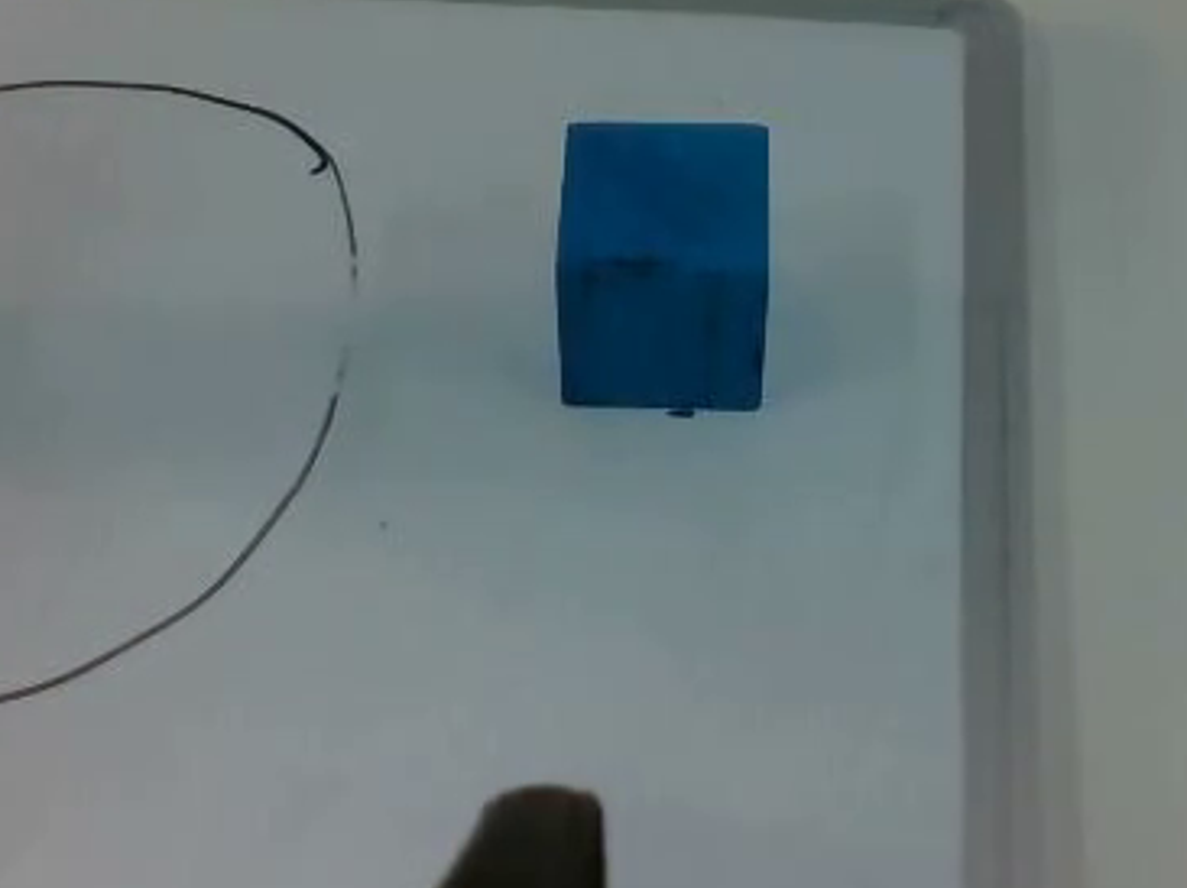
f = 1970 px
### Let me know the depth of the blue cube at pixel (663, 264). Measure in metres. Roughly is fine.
Approx. 0.45 m.

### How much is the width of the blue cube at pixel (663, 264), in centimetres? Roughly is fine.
Approx. 5 cm.

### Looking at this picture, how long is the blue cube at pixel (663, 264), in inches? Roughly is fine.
Approx. 3 in.

